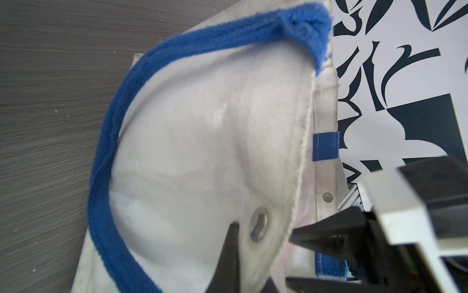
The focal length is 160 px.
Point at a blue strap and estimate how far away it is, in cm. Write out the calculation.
Position in the image: (325, 143)
Edges: (326, 132), (326, 159)
Span in pixels = 159 - 132 = 27 px
Physical span ≈ 3.7 cm
Depth = focal length * physical span / span in pixels = 160 * 3.7 / 27 = 21.9 cm
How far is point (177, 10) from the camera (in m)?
0.336
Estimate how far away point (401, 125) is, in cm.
53.3
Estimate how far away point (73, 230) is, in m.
0.205
